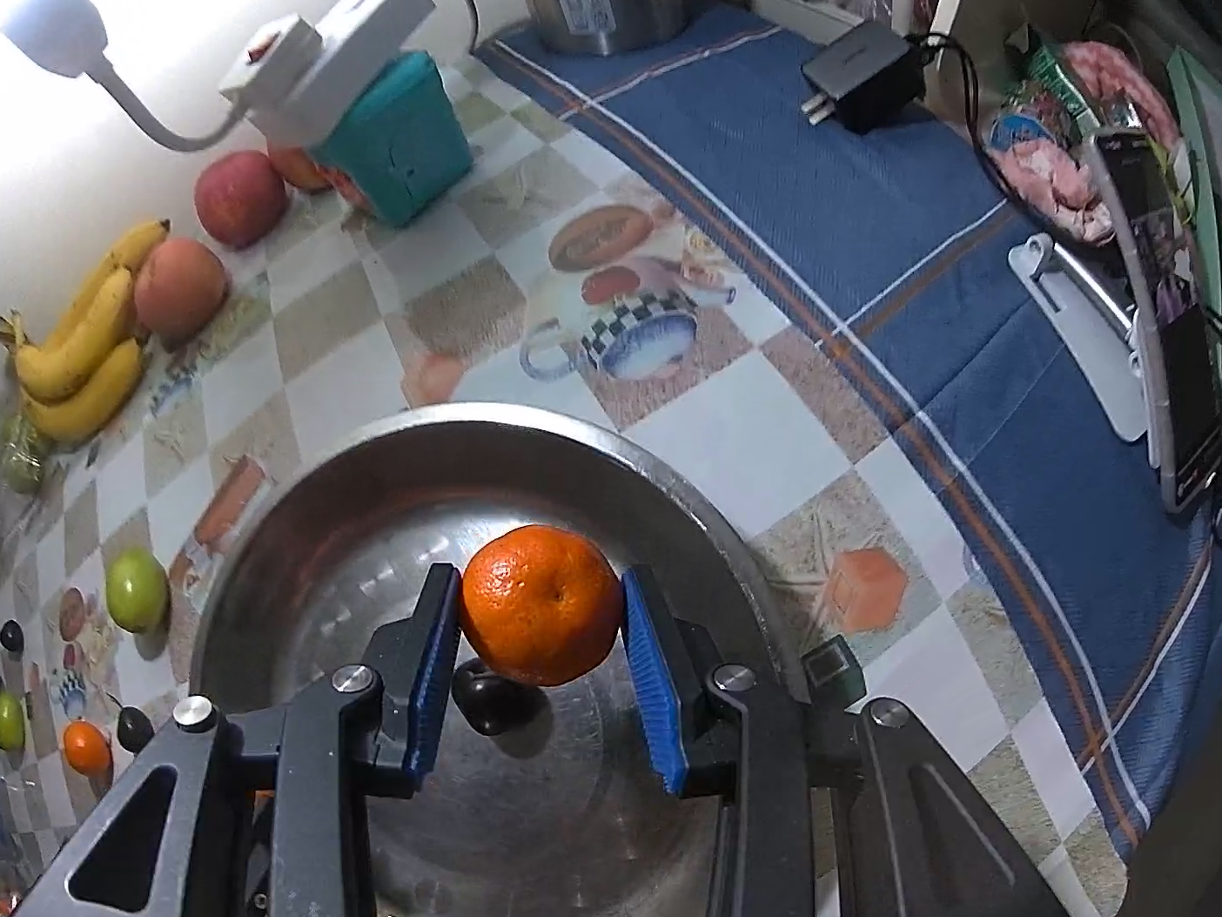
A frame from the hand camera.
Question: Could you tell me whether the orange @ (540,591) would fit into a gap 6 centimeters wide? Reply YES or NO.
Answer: YES

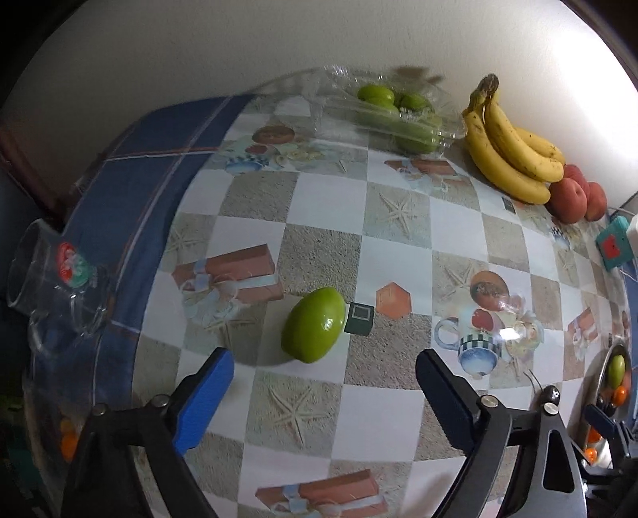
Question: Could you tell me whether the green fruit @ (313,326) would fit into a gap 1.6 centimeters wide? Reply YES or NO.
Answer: NO

